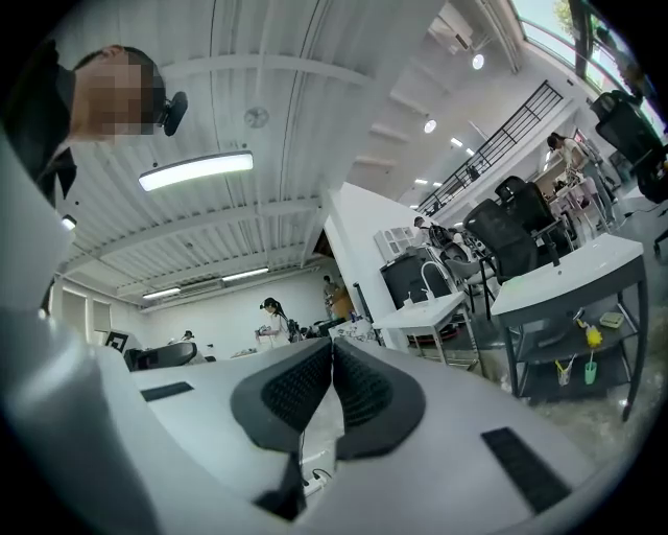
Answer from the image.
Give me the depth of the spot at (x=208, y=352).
Approximately 3494 millimetres.

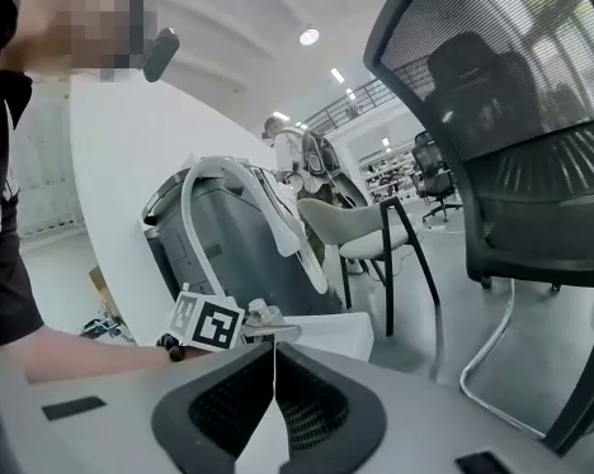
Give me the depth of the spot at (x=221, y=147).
Approximately 2483 millimetres.

